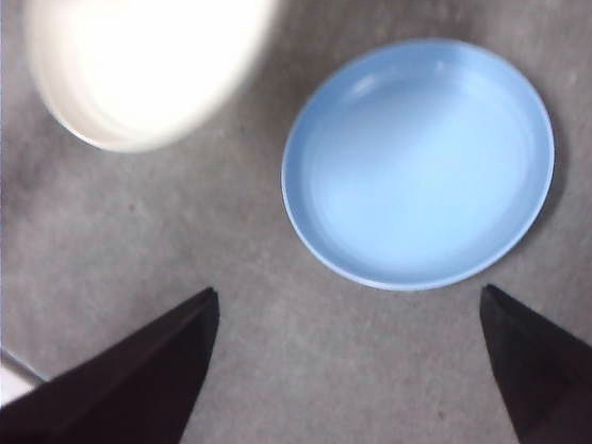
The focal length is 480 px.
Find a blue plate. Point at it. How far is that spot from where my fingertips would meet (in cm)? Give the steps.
Where the fingertips would meet: pixel (353, 302), depth ≈ 12.3 cm
Blue plate: pixel (417, 161), depth ≈ 37.4 cm
Ahead = object depth - fingertip depth = 37.4 - 12.3 = 25.1 cm
Right of the fingertips ≈ 5.3 cm
Down from the fingertips ≈ -5.0 cm
Distance = √(ahead² + right² + down²) = √(25.1² + 5.3² + (-5.0)²) = 26.1 cm
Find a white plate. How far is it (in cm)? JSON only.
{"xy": [154, 29], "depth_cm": 29.5}
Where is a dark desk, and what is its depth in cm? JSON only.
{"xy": [129, 222], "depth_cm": 43.2}
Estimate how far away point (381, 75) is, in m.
0.405
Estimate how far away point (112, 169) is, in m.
0.463
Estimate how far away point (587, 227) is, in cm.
32.5
